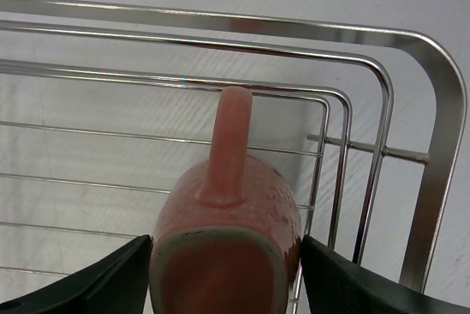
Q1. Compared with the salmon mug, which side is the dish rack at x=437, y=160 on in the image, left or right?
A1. right

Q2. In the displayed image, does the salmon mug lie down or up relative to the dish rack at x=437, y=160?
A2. down

